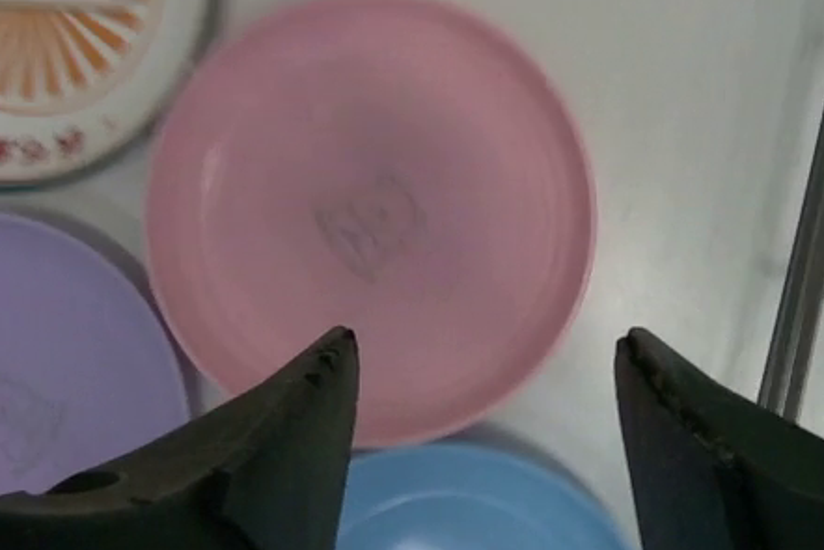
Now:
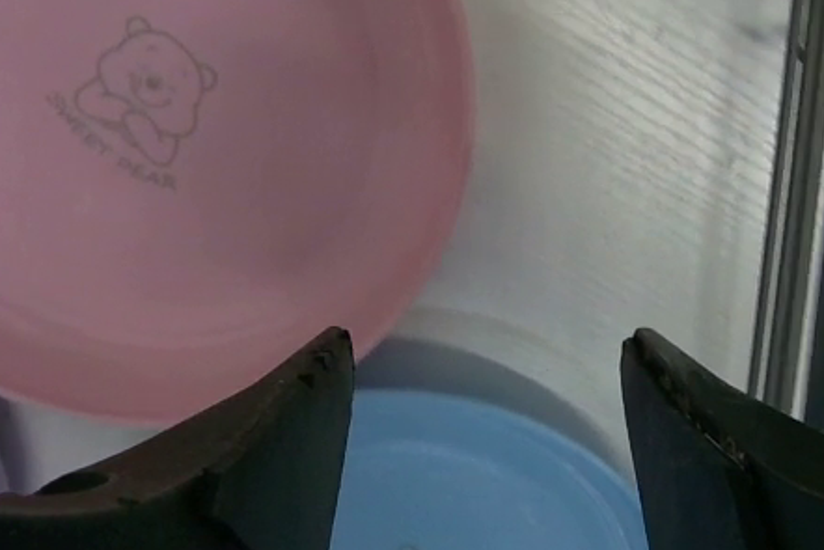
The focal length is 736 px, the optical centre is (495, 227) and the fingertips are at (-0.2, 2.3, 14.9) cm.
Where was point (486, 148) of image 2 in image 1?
[584, 303]
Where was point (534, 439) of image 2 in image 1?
[563, 500]
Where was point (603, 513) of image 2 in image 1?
out of view
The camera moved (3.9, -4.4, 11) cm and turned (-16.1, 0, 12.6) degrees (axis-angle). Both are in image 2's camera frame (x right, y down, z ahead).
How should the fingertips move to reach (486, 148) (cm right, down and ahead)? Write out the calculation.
In image 1: (584, 303)
Lens distortion: small
Without the rotation = (584, 303) rotated by (16.1, 0, -12.6) degrees = (577, 74)
Parallax in x = 577 - 486 = 91 px
Pixels from centre = 577 - 495 = 82 px
Depth = (focal length × move right - pixels from centre × move ahead) / parallax = (736 × 3.9 - 82 × 11) / 91 = (2870.4 - 902) / 91 = 1968.4 / 91 = 21.6 cm
Right of the camera = (x - centre x) × depth / focal length = (486 - 495) × 21.6 / 736 = -0.3 cm
Down from the camera = (y - centre y) × depth / focal length = (148 - 227) × 21.6 / 736 = -2.3 cm
From the fingertips = (right, down, depth) - fingertips = (-0.3, -2.3, 21.6) - (-0.2, 2.3, 14.9) = (-0.1, -4.6, 6.7) cm
Would the fingertips close on that exact spot? no
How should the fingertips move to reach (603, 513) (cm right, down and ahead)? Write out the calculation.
In image 1: out of view, so can't triangulate
Depth by eye ≈ 24.6 cm
Right of the camera = (x - centre x) × depth / focal length = (603 - 495) × 24.6 / 736 = 3.6 cm
Down from the camera = (y - centre y) × depth / focal length = (513 - 227) × 24.6 / 736 = 9.6 cm
From the fingertips = (right, down, depth) - fingertips = (3.6, 9.6, 24.6) - (-0.2, 2.3, 14.9) = (3.8, 7.3, 9.7) cm
Would the fingertips close on that exact spot? no
